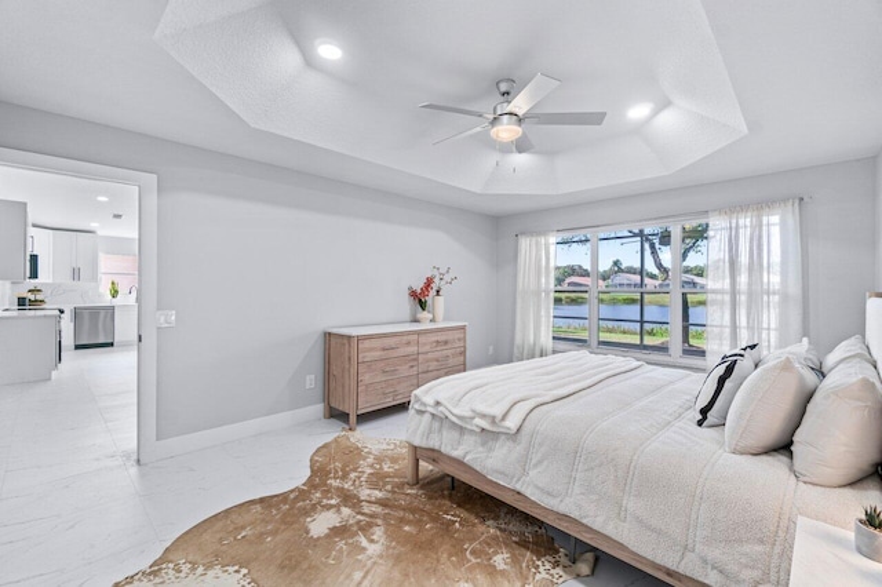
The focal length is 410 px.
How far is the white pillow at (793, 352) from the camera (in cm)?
215.8
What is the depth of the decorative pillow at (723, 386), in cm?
190.4
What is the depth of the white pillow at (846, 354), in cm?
209.5
